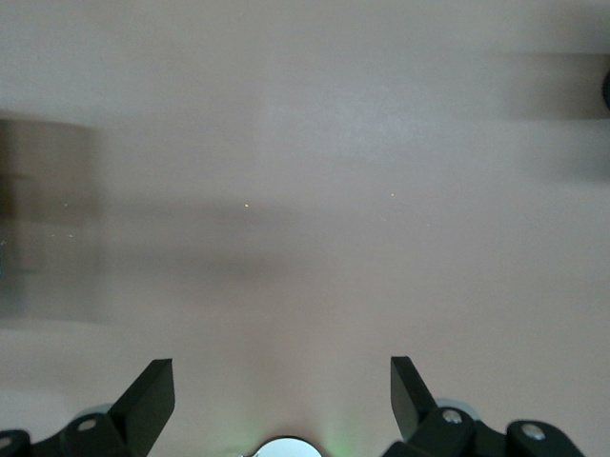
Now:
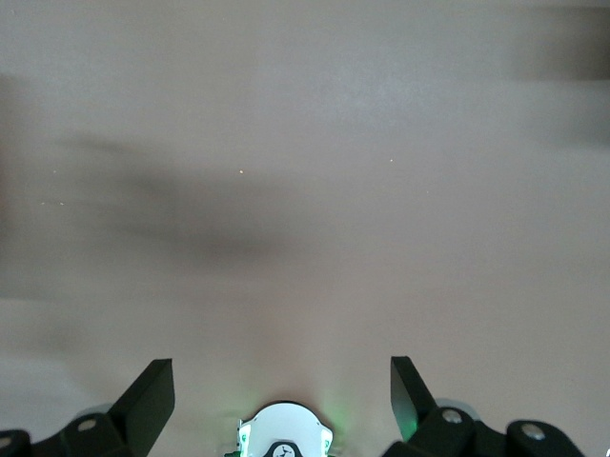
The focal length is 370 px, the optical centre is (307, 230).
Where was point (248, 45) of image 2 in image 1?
[255, 86]
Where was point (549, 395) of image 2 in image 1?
hidden
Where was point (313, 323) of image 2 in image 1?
[316, 355]
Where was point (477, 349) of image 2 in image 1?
[481, 383]
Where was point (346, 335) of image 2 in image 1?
[349, 368]
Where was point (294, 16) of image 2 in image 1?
[299, 60]
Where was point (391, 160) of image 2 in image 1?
[392, 194]
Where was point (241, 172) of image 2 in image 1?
[247, 206]
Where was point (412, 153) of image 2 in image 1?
[412, 188]
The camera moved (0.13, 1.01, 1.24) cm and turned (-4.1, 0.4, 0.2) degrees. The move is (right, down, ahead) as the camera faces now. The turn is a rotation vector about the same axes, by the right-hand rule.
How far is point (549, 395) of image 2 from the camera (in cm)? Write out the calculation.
Match in image 1: hidden, so can't triangulate
Depth by eye ~ 72.9 cm
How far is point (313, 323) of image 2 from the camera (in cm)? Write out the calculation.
Match in image 1: (316, 355)
Lens distortion: small
Corrected for the turn = (316, 355) rotated by (4.1, -0.4, -0.2) degrees = (314, 326)
Parallax in y = 326 - 323 = 3 px, too small to triangulate
Depth by eye ~ 68.9 cm
